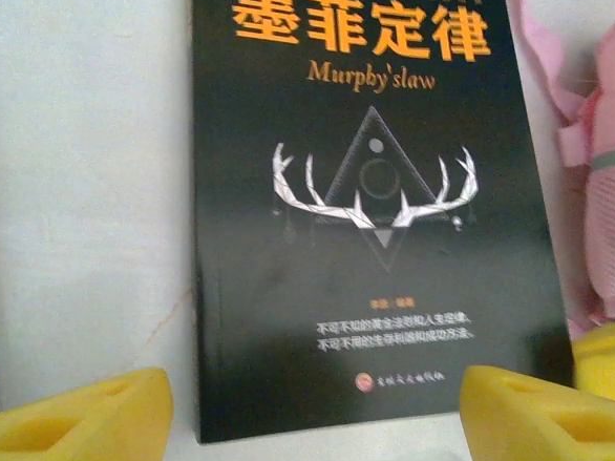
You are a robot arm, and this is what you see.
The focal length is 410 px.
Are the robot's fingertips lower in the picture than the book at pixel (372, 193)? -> Yes.
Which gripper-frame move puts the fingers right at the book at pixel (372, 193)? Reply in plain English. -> I'd say 2.2 cm to the right, 1.3 cm up and 8.6 cm forward.
